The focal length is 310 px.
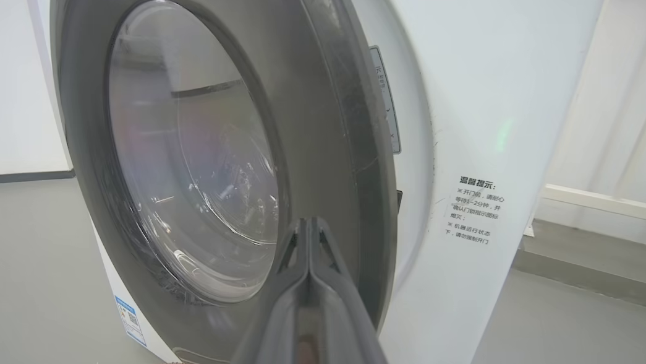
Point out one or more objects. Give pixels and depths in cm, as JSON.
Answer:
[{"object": "washing machine", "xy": [491, 47], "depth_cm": 19.0}]

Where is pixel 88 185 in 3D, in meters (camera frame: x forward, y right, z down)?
(0.381, -0.319, 0.004)

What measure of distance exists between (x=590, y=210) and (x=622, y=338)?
48.1cm

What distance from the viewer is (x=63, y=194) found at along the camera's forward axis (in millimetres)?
1282

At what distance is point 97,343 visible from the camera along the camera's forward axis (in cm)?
59.4

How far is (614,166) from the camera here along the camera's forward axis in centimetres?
99.6

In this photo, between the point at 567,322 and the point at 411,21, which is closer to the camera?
the point at 411,21

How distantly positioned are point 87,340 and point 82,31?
65.3 cm

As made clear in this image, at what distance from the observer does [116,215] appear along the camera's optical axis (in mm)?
387

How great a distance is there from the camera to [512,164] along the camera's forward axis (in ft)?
0.66

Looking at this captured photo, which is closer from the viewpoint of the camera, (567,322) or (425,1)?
(425,1)

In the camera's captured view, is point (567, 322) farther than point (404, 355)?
Yes

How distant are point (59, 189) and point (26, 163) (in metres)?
0.29

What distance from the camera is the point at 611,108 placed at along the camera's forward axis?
965mm

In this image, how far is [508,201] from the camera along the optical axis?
20.8cm

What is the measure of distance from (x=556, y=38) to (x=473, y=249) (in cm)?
13.8

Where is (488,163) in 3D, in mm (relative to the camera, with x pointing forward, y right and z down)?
(208, 107, -11)

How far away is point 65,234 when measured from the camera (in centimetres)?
97.5
